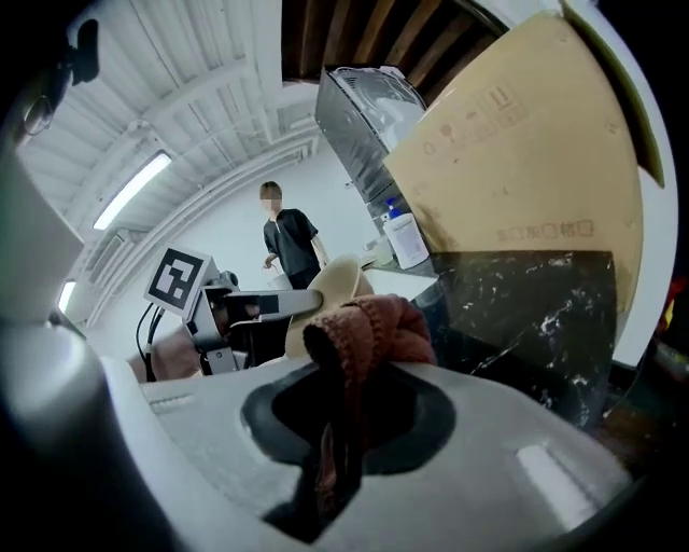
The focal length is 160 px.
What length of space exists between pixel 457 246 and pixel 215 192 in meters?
2.795

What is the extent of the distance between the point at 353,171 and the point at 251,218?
1932 mm

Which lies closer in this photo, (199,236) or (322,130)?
(322,130)

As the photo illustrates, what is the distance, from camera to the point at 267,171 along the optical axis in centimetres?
215.1

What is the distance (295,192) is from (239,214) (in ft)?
3.094

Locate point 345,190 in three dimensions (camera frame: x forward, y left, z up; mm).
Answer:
(2537, 45, 1344)

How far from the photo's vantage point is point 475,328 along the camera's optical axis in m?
0.163

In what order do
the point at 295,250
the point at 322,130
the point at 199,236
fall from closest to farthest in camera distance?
1. the point at 322,130
2. the point at 295,250
3. the point at 199,236

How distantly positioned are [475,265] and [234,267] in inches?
110.05

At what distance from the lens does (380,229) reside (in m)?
1.198

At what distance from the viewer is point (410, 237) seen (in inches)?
16.92

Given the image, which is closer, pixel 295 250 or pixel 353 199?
pixel 295 250

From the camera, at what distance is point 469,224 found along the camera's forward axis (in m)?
0.327

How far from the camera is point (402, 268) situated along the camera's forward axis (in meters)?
0.499

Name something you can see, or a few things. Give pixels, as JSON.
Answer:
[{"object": "bowl", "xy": [328, 289]}, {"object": "cloth", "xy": [371, 329]}]

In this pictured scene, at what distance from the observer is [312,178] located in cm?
240.6

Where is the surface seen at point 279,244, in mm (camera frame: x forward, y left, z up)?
(1487, 657, 262)

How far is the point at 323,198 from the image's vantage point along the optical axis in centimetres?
247.2
